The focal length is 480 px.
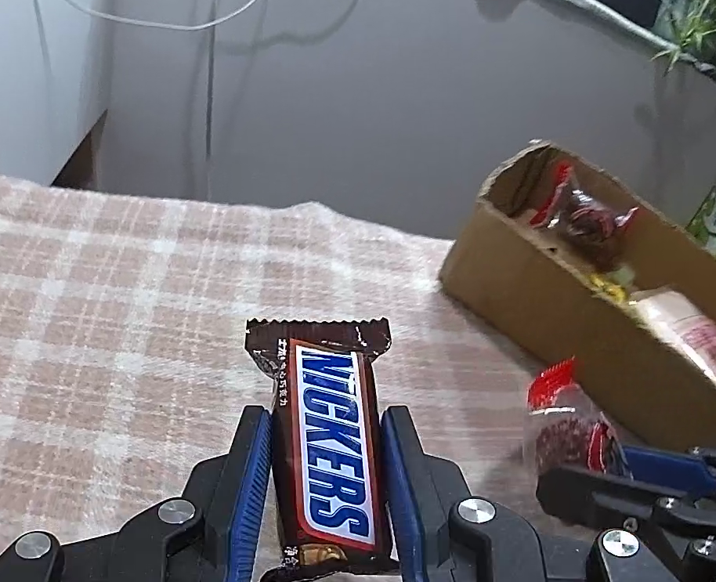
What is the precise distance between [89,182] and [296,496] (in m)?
0.712

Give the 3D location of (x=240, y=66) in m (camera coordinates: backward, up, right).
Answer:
(-0.581, 0.300, -0.153)

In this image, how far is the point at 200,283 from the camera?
0.227 metres

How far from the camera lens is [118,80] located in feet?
1.847

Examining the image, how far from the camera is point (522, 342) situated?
256mm

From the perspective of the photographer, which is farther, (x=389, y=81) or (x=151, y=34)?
(x=389, y=81)

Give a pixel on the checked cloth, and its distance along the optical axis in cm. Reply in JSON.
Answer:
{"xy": [21, 363], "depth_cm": 16.5}

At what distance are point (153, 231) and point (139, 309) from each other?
5.6 centimetres

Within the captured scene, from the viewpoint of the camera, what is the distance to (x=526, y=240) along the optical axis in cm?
22.1

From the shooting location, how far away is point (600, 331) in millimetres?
216

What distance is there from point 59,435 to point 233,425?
7.0cm

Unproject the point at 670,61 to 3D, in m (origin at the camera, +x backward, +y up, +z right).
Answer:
(-0.521, 0.323, 0.450)

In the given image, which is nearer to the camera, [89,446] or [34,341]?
[89,446]

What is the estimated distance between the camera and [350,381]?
0.119 m

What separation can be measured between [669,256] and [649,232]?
0.026m

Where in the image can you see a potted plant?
[696,3]

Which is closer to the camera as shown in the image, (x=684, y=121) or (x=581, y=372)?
(x=581, y=372)

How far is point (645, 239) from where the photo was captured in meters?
0.333

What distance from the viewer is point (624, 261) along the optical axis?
349 mm

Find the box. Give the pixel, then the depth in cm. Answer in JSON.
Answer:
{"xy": [538, 276], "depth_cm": 22.6}
